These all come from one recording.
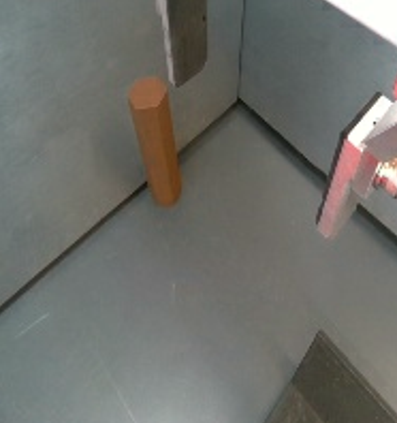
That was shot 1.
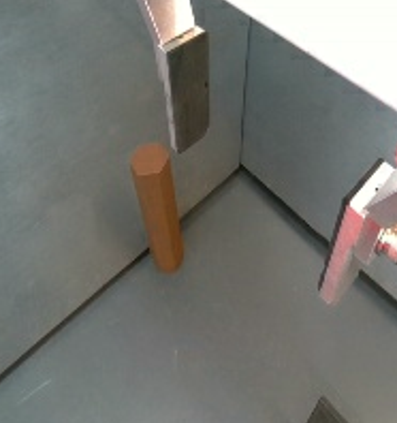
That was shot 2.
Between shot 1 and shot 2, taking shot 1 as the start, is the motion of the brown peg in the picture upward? no
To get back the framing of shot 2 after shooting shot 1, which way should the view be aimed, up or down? up
